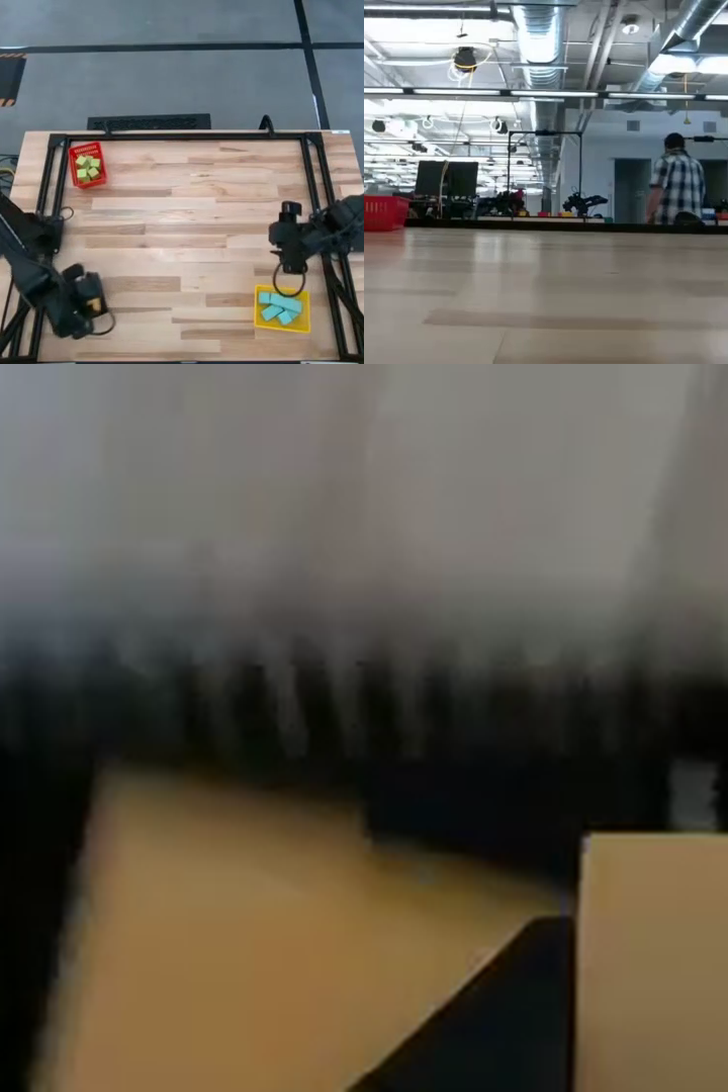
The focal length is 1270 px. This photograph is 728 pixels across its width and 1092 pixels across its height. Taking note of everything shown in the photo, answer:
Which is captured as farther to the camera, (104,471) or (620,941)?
(104,471)

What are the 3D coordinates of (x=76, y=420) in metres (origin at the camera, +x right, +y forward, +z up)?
(-0.037, 0.182, 0.041)

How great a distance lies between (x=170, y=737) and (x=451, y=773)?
3.9cm

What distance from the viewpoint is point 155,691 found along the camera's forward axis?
0.600 ft

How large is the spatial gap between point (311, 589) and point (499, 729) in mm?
33

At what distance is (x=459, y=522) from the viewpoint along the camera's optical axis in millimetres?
183

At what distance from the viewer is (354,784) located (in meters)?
0.18

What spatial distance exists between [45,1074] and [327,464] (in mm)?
92

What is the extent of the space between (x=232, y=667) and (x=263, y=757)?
0.043 ft

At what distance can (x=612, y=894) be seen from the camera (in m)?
0.09

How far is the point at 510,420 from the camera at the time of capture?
182 mm

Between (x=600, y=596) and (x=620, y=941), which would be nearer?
(x=620, y=941)

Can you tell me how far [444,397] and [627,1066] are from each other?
0.12 metres

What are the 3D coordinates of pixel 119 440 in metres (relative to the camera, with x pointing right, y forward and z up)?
(-0.032, 0.182, 0.039)

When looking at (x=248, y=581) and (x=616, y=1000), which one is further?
(x=248, y=581)

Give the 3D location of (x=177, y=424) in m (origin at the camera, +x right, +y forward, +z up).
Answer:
(-0.024, 0.182, 0.041)

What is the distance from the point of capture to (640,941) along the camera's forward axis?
0.09 metres

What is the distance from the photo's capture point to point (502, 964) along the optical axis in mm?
94

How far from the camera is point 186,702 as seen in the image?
7.20 inches

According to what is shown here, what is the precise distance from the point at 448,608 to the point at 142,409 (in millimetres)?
49

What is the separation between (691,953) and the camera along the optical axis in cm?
8.6
